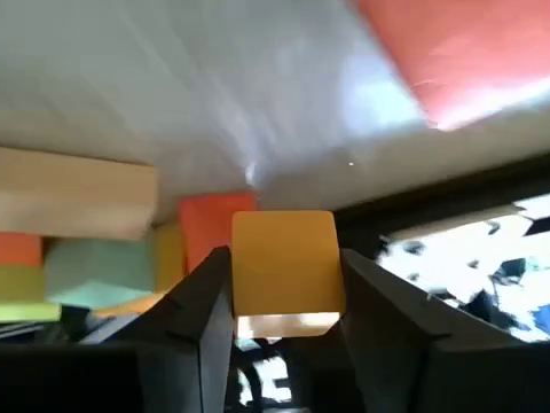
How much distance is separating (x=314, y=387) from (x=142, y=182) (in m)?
0.106

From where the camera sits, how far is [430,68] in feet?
0.251

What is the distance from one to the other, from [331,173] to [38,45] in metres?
0.095

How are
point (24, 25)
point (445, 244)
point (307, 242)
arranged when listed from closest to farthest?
point (24, 25), point (307, 242), point (445, 244)

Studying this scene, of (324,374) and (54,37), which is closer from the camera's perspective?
(54,37)

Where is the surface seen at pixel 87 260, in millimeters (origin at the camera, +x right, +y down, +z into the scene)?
(-65, 19, 124)

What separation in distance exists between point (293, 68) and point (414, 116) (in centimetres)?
4.4

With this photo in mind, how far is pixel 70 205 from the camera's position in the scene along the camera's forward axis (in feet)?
0.342

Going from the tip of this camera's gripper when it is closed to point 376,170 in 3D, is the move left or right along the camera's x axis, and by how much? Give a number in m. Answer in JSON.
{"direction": "right", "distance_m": 0.035}

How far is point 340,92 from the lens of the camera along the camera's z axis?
4.00 inches

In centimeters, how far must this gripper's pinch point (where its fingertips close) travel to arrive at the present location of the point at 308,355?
6.1

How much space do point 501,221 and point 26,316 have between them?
0.608ft

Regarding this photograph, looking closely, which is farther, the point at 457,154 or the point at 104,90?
the point at 457,154

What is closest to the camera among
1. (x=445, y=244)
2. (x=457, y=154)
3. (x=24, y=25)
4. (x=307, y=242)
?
(x=24, y=25)

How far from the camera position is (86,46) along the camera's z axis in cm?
7.8

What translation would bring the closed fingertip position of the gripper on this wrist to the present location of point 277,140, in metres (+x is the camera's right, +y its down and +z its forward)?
(-0.001, -0.039, 0.005)

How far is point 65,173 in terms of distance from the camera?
0.105 m

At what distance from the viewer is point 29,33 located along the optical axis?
0.240 ft

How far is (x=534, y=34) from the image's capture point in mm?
73

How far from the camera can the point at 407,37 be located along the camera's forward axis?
0.228ft

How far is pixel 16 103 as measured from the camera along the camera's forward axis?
0.088 m

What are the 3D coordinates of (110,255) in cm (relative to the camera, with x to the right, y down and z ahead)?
(-5.8, 1.7, 12.7)

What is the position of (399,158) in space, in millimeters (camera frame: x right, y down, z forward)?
(43, -17, 133)

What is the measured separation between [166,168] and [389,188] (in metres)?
0.086

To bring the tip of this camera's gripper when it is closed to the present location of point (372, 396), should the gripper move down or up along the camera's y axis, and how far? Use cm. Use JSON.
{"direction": "down", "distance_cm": 2.2}
